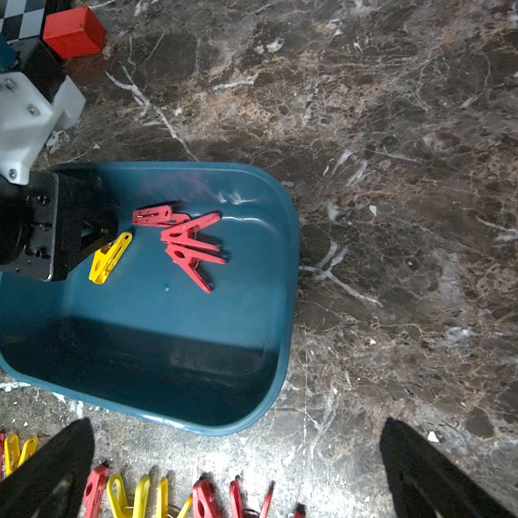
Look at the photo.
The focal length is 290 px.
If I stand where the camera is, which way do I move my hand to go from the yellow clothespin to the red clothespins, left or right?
Right
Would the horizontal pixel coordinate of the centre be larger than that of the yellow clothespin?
Yes
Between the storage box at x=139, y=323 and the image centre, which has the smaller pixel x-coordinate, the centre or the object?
The object
